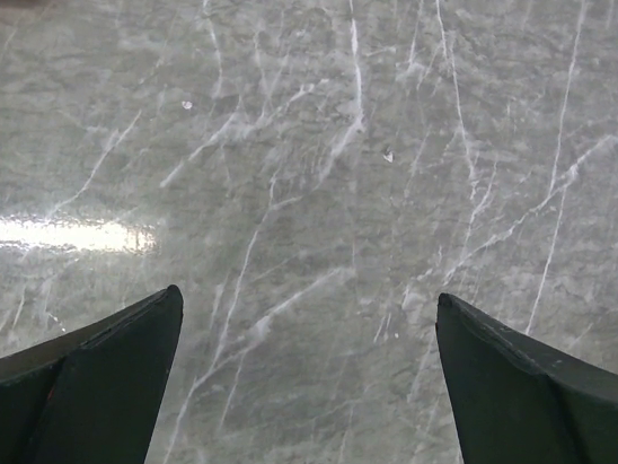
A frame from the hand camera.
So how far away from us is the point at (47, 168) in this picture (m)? 0.308 m
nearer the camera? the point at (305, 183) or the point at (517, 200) The point at (305, 183)
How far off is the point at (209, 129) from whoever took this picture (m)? 0.348 m
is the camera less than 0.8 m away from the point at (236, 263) Yes
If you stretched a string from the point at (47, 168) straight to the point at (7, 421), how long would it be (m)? 0.281 m
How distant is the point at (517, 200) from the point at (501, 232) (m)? 0.041 m
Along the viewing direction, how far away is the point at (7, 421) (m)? 0.070 m
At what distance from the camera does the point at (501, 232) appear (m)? 0.435 m
